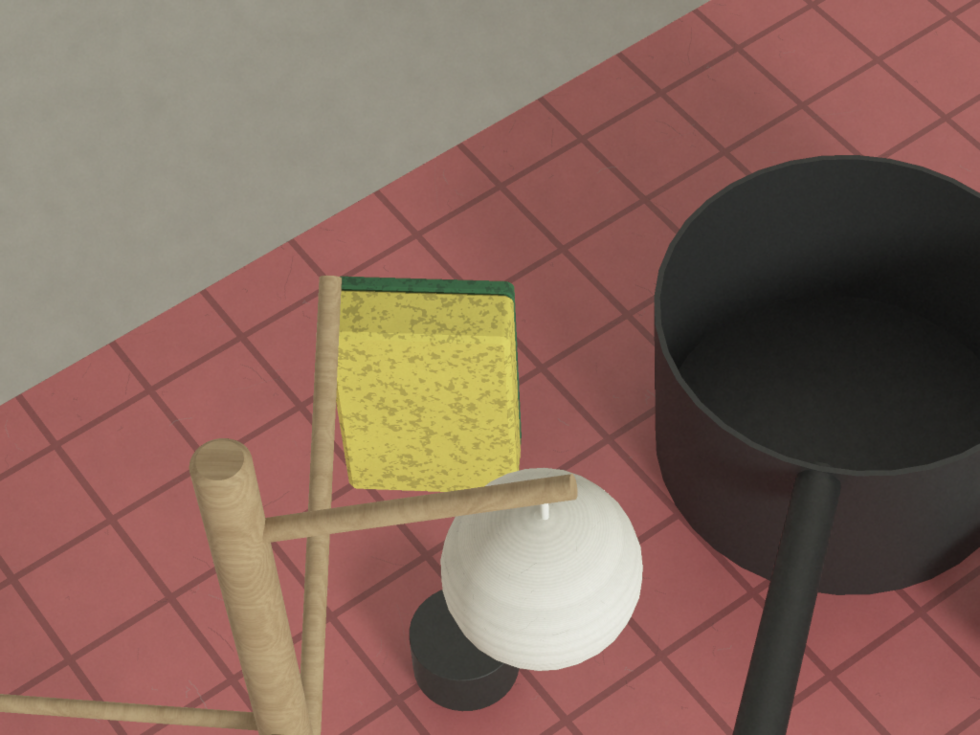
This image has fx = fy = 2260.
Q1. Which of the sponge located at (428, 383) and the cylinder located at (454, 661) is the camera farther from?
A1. the cylinder

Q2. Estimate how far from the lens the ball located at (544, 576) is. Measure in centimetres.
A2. 60.8 centimetres

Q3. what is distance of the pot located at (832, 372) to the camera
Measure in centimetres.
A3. 123.1 centimetres

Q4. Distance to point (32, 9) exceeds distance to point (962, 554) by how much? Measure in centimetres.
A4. 150.7 centimetres

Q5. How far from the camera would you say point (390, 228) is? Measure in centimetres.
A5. 130.8 centimetres

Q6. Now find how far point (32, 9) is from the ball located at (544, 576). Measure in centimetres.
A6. 218.0 centimetres

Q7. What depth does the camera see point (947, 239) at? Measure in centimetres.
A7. 119.4 centimetres

